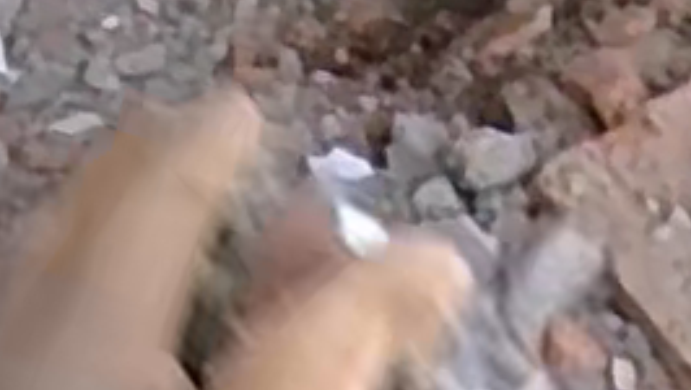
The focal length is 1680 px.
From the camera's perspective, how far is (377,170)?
21.26 inches

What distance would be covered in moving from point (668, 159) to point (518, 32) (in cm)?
7.9

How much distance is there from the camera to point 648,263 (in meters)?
0.506

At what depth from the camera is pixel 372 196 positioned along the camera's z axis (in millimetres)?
536

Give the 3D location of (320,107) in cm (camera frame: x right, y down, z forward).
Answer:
(-0.8, -2.9, 56.8)

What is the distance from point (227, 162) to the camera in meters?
0.394

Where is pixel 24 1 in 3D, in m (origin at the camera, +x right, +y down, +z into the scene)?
(-0.131, -0.079, 0.677)

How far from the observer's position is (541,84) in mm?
553

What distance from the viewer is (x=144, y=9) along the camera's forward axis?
686 mm

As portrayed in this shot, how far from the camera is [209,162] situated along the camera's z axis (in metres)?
0.389

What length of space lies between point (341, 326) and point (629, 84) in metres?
0.233

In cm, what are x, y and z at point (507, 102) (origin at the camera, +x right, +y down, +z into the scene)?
(5.2, -3.0, 54.6)

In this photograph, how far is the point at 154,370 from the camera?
1.139ft

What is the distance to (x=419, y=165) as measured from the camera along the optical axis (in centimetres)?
53.7
